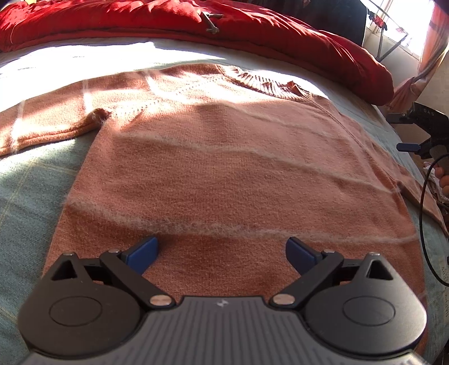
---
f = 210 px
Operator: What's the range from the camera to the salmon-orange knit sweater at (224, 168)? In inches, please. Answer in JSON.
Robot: {"value_in": 7.7}
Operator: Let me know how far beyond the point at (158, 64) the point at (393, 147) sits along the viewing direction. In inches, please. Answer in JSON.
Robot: {"value_in": 4.5}
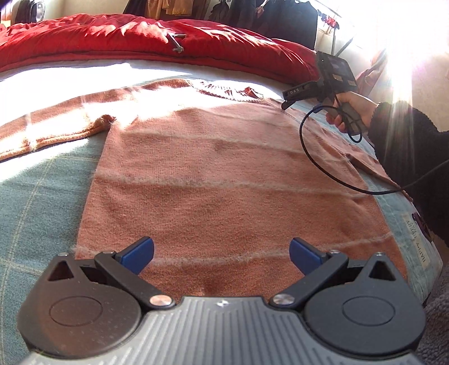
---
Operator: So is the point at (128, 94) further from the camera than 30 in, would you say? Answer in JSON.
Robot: {"value": false}
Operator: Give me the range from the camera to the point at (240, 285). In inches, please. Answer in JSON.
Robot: {"value_in": 6.7}
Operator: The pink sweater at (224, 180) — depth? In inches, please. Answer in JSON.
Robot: {"value_in": 9.8}
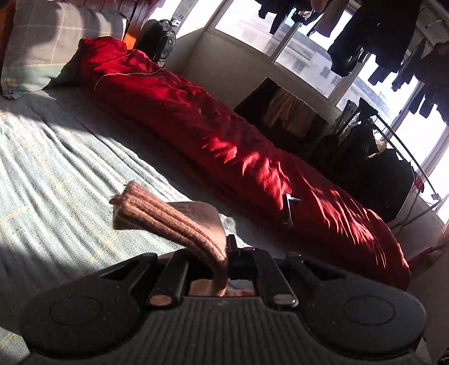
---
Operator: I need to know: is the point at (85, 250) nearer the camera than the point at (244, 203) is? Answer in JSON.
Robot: {"value": true}
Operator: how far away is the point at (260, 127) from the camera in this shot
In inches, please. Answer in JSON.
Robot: {"value_in": 61.5}
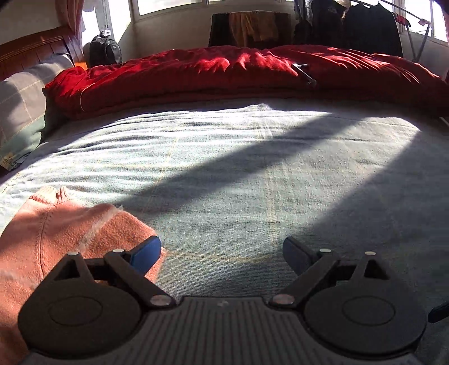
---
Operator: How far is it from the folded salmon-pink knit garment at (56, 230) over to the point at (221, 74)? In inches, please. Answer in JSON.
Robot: {"value_in": 22.0}
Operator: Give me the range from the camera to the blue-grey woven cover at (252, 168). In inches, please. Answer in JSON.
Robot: {"value_in": 11.7}
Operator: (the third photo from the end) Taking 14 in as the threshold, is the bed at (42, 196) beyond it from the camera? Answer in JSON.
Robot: {"value": false}
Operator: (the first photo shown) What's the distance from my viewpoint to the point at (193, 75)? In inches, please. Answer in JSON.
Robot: {"value_in": 12.6}
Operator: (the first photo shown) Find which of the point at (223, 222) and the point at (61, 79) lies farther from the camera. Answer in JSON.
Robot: {"value": "point at (61, 79)"}
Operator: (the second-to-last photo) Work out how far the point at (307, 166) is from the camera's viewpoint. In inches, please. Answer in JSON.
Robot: {"value_in": 35.6}
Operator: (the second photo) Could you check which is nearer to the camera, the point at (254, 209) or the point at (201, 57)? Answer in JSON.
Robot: {"value": "point at (254, 209)"}
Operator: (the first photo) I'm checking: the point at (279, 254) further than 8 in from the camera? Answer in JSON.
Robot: {"value": false}
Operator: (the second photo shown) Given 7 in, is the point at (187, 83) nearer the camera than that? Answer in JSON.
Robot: {"value": false}
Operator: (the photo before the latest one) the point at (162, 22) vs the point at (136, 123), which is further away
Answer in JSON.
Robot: {"value": "point at (162, 22)"}
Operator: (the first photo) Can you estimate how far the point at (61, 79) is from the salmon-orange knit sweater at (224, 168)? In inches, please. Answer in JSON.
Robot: {"value_in": 13.7}
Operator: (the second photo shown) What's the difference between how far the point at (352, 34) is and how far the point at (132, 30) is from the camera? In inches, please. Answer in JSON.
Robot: {"value_in": 38.0}
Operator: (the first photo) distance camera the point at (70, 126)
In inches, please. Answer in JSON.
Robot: {"value_in": 7.4}
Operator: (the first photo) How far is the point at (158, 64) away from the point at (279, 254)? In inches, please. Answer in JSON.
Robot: {"value_in": 15.0}
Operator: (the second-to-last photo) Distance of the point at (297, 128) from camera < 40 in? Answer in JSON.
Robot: {"value": false}
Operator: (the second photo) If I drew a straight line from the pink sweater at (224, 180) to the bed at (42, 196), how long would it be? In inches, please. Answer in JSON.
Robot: {"value_in": 8.5}
